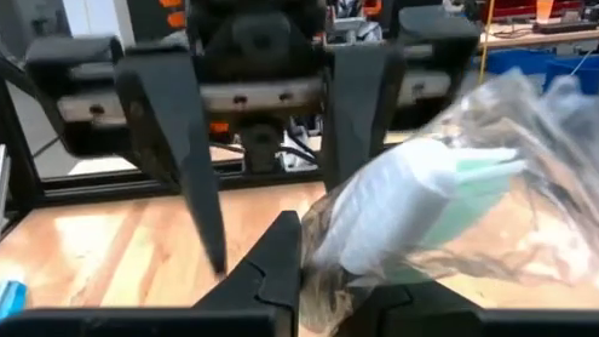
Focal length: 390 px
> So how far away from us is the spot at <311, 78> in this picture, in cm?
Roughly 16.8 centimeters
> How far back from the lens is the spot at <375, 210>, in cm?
Roughly 6.9 centimeters
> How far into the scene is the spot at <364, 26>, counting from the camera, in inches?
Roughly 80.0 inches
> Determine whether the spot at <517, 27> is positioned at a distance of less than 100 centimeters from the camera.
No
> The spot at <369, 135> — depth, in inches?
Roughly 5.4 inches
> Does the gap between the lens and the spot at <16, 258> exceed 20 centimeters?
Yes
